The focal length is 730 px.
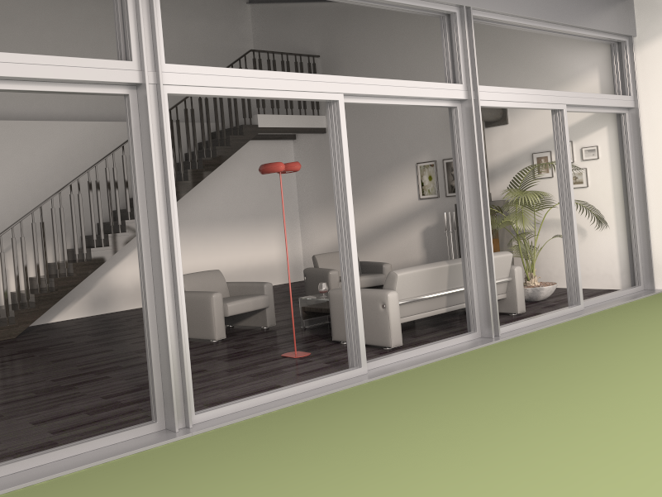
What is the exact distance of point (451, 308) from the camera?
742cm

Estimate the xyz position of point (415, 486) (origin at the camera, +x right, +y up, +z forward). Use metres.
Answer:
(0.39, -1.11, 3.51)

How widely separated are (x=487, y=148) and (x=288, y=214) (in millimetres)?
4544

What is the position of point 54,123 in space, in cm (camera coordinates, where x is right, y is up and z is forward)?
(-417, 188, 1091)

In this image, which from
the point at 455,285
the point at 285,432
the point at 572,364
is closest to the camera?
the point at 285,432

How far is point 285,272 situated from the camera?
45.1ft

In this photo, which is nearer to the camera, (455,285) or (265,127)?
(455,285)

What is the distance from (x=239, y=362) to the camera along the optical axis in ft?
22.2

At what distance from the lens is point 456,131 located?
266 inches

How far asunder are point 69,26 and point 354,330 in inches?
352

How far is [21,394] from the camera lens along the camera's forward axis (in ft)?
20.4

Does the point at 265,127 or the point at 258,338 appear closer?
the point at 258,338

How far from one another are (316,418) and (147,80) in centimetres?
240

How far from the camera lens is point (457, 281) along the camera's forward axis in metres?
7.37

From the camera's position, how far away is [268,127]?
12294 mm

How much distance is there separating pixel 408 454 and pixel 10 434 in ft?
9.13

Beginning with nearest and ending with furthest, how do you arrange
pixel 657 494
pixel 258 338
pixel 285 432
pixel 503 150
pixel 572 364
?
pixel 657 494, pixel 285 432, pixel 572 364, pixel 258 338, pixel 503 150

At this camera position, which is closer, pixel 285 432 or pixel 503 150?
pixel 285 432

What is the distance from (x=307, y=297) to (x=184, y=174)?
4004 mm

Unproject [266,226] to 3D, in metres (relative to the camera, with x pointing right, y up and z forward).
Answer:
(-1.19, 0.41, 13.46)

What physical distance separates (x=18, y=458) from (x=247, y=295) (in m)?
4.35

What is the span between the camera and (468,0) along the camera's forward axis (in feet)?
21.8

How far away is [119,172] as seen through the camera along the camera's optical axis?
11591 millimetres
